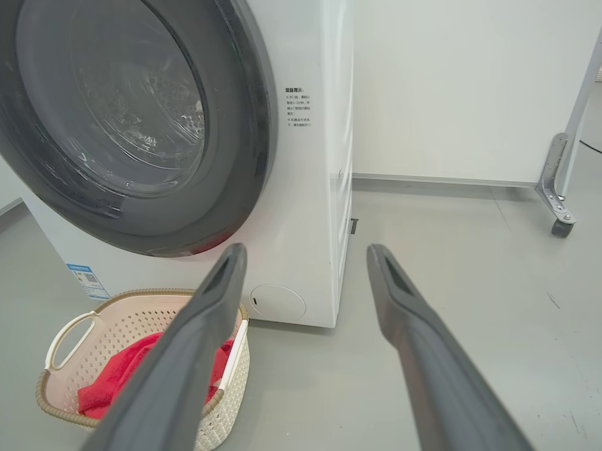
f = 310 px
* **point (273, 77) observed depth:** 0.339 m
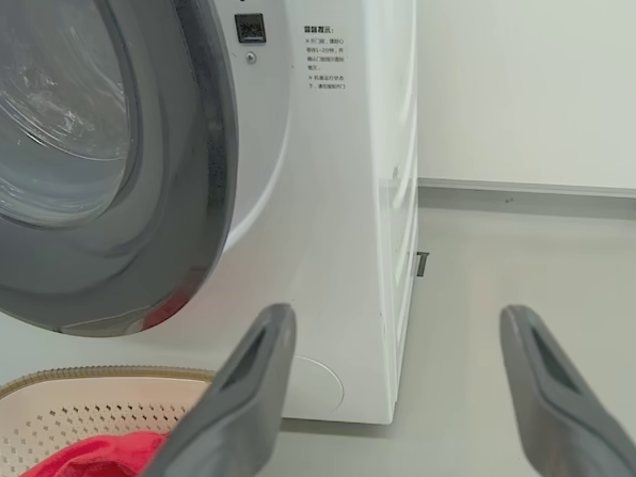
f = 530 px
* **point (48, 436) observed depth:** 0.591 m
